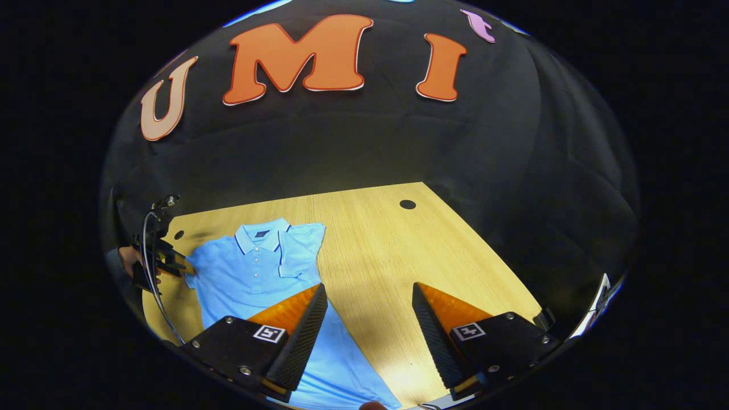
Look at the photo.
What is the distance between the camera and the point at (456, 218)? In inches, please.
19.9 in
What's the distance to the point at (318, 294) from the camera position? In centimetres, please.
12.4 cm
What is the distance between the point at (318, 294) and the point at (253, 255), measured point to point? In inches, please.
13.1 in
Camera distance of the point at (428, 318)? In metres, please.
0.092 m
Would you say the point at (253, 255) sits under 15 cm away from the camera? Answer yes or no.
no
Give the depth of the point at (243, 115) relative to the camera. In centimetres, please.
32.1 cm
